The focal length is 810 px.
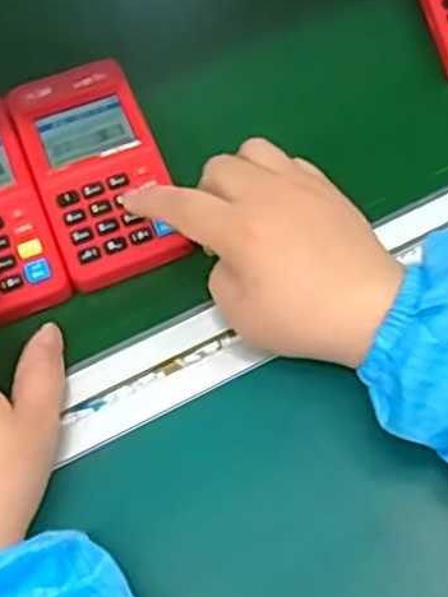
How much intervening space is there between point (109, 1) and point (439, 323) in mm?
1382

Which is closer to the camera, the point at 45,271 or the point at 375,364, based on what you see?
the point at 375,364

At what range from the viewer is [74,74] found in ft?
1.611

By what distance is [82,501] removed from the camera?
1.281ft

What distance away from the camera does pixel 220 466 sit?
1.319 ft

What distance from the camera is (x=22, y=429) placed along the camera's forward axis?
369mm

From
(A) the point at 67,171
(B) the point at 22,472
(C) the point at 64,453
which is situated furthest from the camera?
(A) the point at 67,171

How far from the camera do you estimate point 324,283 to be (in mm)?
367

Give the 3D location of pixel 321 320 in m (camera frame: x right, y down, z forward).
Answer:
(0.045, 0.010, 0.372)

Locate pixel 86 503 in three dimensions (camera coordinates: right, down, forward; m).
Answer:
(-0.063, 0.095, 0.391)

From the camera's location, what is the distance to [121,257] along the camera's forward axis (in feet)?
1.438

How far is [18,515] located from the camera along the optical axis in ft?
1.171

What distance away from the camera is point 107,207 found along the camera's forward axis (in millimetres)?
447

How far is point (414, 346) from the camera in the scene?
342 millimetres

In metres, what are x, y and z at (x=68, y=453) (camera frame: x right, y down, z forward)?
(-0.073, 0.074, 0.399)

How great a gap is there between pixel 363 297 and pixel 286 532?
124 millimetres

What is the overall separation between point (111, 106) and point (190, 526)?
0.789 ft

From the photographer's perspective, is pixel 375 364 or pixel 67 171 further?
pixel 67 171

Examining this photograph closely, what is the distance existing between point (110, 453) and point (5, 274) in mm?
110

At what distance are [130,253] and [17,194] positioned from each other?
7.4 centimetres

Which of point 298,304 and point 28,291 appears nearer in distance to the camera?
point 298,304

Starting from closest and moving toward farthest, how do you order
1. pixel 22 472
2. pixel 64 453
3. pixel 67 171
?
pixel 22 472 → pixel 64 453 → pixel 67 171

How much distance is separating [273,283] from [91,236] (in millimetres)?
118
